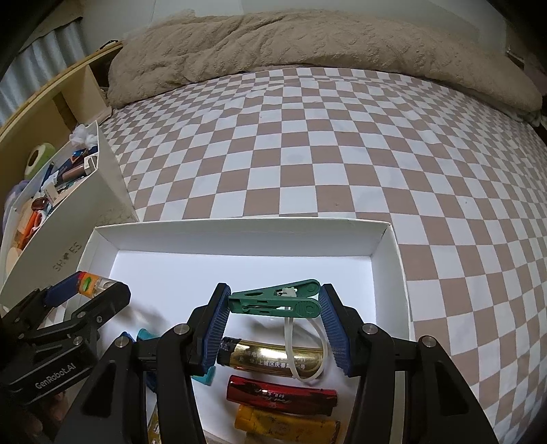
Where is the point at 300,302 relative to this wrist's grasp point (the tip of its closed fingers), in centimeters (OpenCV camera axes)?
(1.2, -0.1, -2.3)

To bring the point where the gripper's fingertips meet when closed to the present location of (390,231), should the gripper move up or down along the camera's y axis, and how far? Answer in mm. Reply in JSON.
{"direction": "up", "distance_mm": 39}

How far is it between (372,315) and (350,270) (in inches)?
1.75

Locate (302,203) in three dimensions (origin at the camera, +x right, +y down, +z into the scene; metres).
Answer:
(0.029, -0.033, 0.221)

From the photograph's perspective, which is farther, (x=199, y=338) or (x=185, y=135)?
(x=185, y=135)

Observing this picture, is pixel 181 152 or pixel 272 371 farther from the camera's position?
pixel 181 152

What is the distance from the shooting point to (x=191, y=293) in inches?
7.18

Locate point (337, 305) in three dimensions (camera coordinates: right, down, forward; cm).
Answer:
(2.9, 3.3, 9.3)

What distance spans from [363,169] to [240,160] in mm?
162

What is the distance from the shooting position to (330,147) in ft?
0.866

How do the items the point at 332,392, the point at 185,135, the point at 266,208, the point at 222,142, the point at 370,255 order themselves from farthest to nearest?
the point at 185,135 → the point at 222,142 → the point at 266,208 → the point at 370,255 → the point at 332,392

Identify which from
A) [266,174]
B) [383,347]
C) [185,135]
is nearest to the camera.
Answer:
[383,347]

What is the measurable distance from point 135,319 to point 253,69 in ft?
2.280

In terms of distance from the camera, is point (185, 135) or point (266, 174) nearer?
point (266, 174)

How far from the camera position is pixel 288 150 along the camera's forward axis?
270mm

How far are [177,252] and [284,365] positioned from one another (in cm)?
15.2

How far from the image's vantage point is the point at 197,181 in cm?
26.6

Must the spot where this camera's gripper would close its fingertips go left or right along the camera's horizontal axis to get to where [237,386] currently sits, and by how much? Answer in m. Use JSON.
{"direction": "left", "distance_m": 0.029}

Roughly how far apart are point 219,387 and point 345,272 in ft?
0.473

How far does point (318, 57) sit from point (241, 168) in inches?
19.72

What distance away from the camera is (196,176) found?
0.272 m

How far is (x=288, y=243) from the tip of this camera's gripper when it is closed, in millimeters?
54

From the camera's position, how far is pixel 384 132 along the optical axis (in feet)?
0.904

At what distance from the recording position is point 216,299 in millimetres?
98

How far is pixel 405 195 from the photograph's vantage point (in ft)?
0.689

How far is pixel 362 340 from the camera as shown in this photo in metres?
0.071

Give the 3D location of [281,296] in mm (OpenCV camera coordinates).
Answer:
(3, 33, 110)
